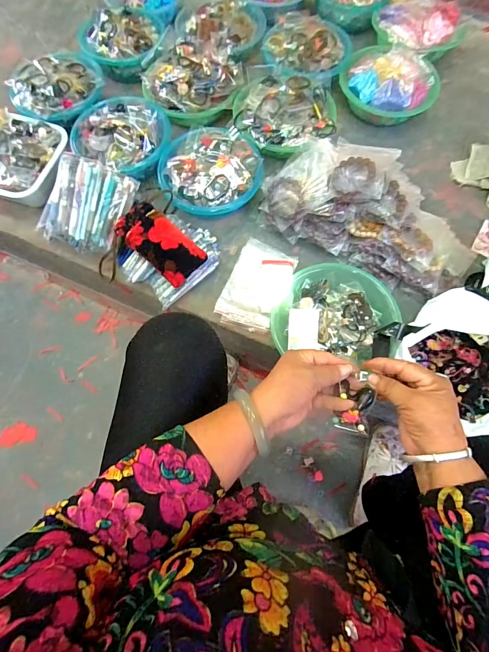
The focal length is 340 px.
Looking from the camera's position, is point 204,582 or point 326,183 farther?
point 326,183

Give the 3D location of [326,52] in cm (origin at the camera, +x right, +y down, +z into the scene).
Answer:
(19.9, -66.5, 82.5)

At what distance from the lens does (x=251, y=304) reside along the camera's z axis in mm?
715

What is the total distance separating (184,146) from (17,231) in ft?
1.446

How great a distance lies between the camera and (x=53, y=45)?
3.338 feet

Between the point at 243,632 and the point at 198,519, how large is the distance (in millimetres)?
130

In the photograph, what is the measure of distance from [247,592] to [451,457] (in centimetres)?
22.3

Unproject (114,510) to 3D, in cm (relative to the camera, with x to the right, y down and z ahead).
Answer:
(-11.3, 16.1, 29.5)

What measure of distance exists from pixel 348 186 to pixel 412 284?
0.766 ft

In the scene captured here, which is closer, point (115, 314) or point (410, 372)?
point (410, 372)

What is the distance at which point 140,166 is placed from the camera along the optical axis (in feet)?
2.550

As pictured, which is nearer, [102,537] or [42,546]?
[42,546]

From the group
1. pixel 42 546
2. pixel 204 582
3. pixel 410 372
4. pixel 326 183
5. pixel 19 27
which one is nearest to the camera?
pixel 204 582

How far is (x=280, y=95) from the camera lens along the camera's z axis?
0.772 m

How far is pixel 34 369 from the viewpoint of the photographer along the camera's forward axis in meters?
0.861

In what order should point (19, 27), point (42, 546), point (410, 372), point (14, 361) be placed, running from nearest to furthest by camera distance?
point (42, 546) < point (410, 372) < point (14, 361) < point (19, 27)

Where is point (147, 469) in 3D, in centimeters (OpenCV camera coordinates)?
(-9.1, 13.4, 31.8)

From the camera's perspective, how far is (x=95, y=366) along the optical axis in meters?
0.865

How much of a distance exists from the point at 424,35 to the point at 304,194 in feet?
1.919

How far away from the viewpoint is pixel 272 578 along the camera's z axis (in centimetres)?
24.3

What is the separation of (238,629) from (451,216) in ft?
2.892

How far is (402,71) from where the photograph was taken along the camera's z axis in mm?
822

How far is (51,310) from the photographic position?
2.970 ft
